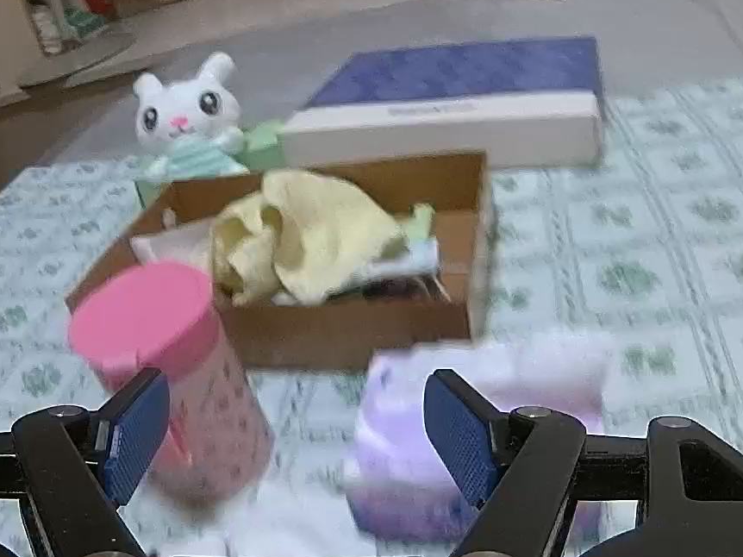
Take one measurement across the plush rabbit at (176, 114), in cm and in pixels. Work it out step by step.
True span ≈ 12.2 cm
Edges: (136, 125), (236, 100)
Span in the image = √((236 − 136)² + (125 − 100)²) = 103 px
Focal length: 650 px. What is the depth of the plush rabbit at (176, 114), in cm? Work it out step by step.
Distance from the camera = focal length × true span ÷ span in the image = 650 × 12.2 ÷ 103 = 77.0 cm
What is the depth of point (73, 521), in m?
0.07
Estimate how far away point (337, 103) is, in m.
0.78
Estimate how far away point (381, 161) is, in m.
0.60
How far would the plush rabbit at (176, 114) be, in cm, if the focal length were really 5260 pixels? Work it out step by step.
Distance from the camera = focal length × true span ÷ span in the image = 5260 × 12.2 ÷ 103 = 623.0 cm
